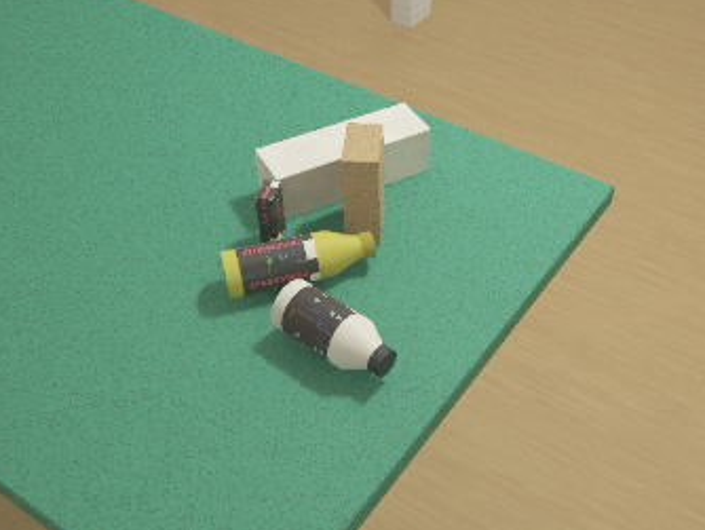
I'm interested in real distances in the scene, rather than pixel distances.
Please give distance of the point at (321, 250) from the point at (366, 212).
7 centimeters.

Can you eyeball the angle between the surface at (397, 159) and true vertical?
0 degrees.

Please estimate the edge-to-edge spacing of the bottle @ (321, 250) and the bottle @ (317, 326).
2 centimeters.

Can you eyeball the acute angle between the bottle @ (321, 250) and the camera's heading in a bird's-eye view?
77 degrees.

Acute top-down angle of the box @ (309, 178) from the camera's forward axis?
65 degrees.

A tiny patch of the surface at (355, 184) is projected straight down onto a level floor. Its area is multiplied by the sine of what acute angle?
0 degrees.

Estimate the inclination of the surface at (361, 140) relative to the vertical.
90 degrees.

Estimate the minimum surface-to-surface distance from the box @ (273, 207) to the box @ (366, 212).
7 centimeters.

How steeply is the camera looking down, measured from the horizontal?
44 degrees.

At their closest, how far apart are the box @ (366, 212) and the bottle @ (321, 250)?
1 centimeter.

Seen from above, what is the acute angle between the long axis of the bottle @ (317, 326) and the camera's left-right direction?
41 degrees.

